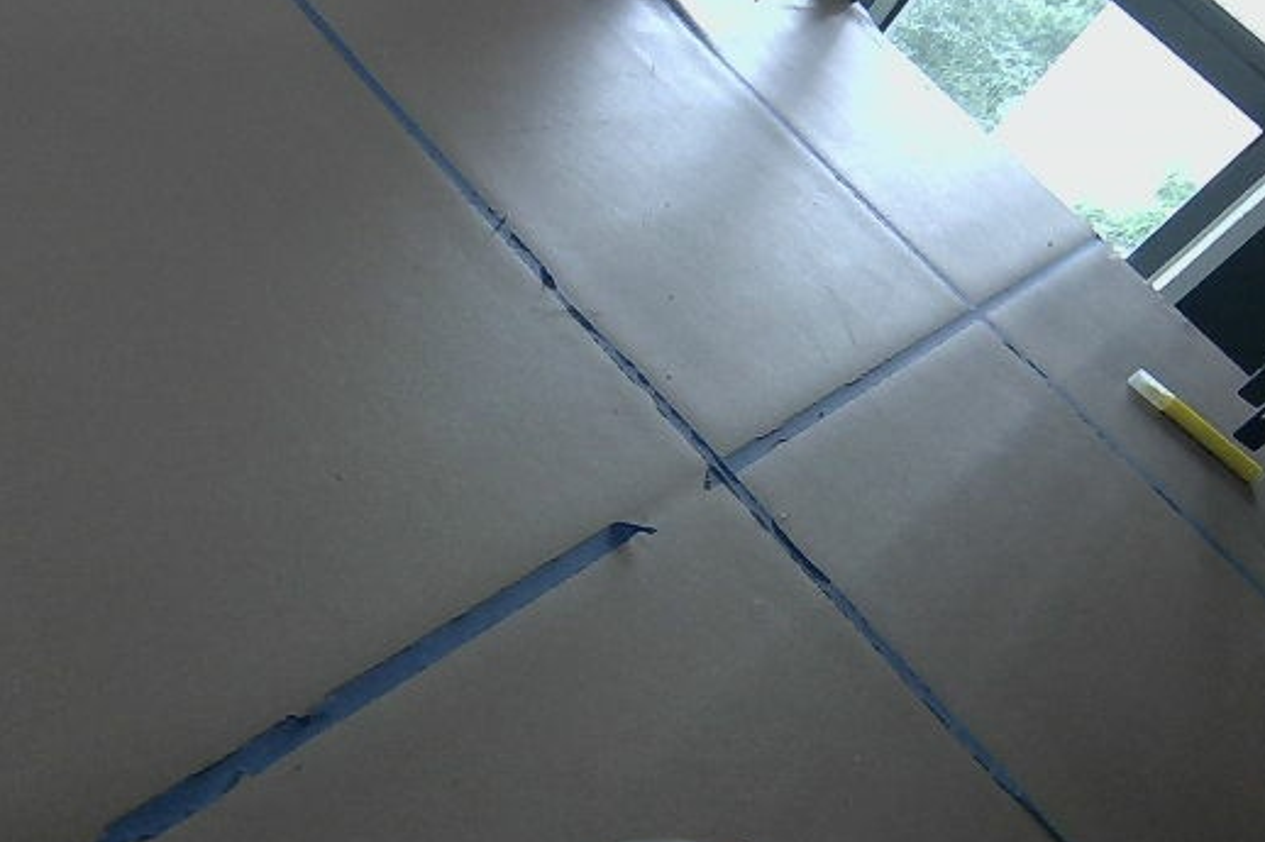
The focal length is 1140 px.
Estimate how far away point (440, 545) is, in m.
0.435
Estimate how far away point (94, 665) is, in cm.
33.4
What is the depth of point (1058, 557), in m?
0.681
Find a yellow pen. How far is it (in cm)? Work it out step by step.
Location: (1146, 386)
Opposite edges: (1134, 376), (1259, 478)
Span in the image = √((1259 − 1134)² + (478 − 376)²) = 161 px
Physical span ≈ 13.1 cm
Distance = focal length × physical span / span in the image = 1140 × 13.1 / 161 = 92.8 cm
